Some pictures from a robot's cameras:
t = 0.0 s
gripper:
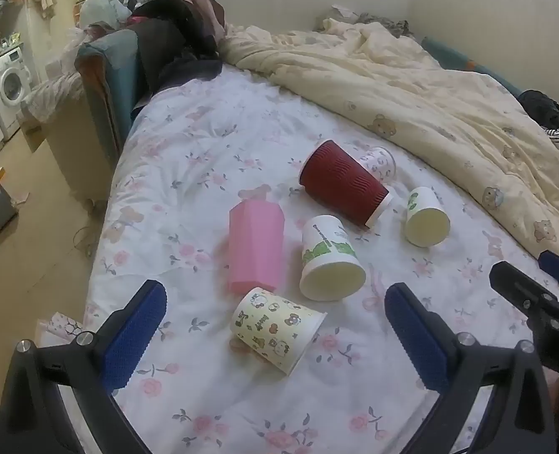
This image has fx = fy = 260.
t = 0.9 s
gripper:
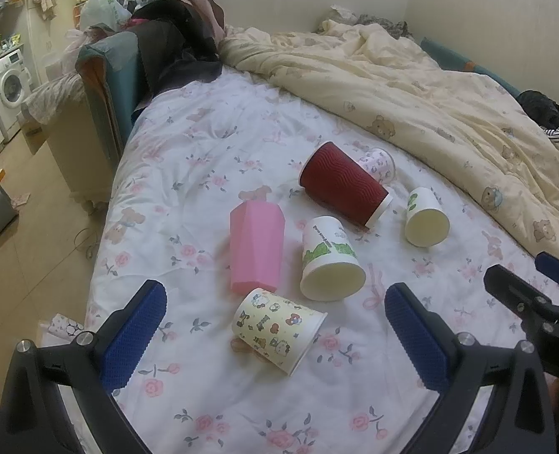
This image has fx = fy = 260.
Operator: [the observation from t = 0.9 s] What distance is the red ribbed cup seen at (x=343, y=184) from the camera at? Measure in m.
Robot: I'd say 0.351 m.
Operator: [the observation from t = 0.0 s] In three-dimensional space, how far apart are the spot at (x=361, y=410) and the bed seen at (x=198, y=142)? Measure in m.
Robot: Close to 0.488 m.
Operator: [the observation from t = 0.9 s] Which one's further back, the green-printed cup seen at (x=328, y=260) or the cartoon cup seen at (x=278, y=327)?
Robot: the green-printed cup
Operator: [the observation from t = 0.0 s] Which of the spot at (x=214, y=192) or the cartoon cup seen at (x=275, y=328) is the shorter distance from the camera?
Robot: The cartoon cup seen at (x=275, y=328), I think.
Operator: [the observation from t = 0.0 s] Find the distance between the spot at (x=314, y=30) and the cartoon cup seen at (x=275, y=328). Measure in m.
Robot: roughly 1.640 m
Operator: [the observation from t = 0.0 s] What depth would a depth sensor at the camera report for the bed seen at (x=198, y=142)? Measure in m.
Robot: About 0.451 m.
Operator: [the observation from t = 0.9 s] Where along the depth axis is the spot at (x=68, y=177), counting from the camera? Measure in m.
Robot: It's roughly 0.707 m from the lens.
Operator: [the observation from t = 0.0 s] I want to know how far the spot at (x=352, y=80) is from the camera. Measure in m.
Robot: Roughly 0.554 m.
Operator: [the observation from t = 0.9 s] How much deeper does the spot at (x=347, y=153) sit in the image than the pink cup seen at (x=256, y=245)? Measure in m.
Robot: It's 0.225 m deeper.
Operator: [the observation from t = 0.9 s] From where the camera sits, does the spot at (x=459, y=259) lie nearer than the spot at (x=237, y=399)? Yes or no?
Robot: no
